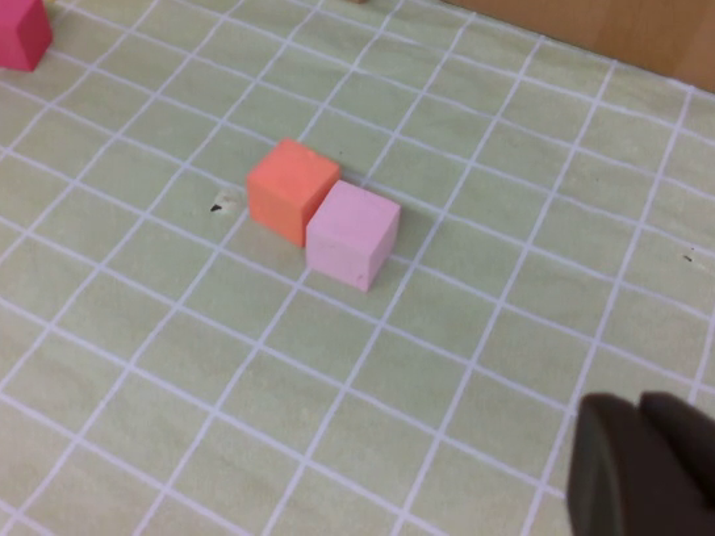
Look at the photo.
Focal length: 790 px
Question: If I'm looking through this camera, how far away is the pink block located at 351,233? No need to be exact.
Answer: 39 cm

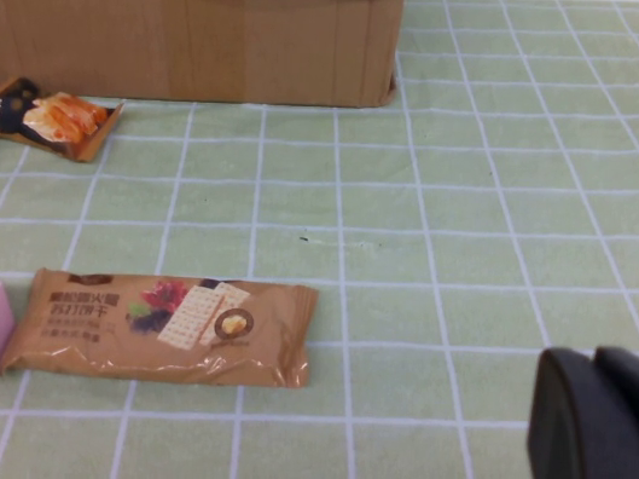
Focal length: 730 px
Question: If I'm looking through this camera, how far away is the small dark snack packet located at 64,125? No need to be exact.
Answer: 45 cm

